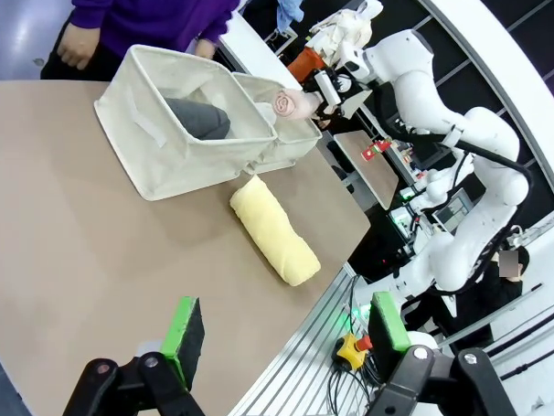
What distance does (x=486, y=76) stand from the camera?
127.88 inches

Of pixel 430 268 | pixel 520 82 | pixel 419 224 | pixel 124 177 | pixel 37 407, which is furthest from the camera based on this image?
pixel 520 82

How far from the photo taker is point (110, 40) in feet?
2.24

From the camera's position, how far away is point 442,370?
9.2 centimetres

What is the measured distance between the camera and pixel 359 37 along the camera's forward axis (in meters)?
3.05

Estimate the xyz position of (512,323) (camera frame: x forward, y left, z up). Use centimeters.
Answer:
(242.0, -220.7, -107.3)

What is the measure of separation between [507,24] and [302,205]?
4155 millimetres

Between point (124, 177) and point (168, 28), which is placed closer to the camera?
point (124, 177)

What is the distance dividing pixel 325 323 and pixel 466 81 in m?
3.88

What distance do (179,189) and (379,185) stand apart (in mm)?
2047

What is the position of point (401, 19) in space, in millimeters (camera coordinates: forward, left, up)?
(3611, -1607, 2453)

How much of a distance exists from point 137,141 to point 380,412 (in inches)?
19.66

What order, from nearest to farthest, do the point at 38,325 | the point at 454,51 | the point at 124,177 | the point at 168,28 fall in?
the point at 38,325 < the point at 124,177 < the point at 168,28 < the point at 454,51

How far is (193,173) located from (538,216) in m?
4.60

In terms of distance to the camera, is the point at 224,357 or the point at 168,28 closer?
the point at 224,357

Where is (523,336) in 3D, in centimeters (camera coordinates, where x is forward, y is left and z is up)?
(209.0, -207.4, -107.1)

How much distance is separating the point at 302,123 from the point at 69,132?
667mm

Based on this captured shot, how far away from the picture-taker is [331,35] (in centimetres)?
304.2

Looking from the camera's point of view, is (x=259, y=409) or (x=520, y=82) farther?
(x=520, y=82)

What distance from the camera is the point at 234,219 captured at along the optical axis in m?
0.63

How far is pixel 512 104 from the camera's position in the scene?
3.15 m

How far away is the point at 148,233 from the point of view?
0.46 m

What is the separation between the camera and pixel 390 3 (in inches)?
141.66
